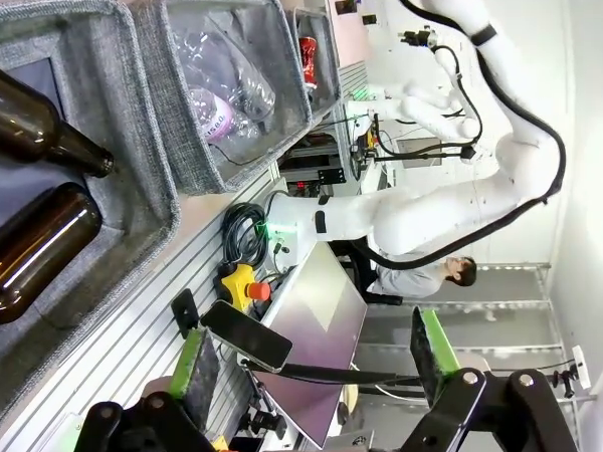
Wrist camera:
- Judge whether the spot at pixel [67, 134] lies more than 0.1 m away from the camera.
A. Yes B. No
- A.
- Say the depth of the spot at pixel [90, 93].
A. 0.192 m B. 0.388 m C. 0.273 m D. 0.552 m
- C.
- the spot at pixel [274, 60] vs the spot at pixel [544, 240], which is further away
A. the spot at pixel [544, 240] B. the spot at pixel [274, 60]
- A.
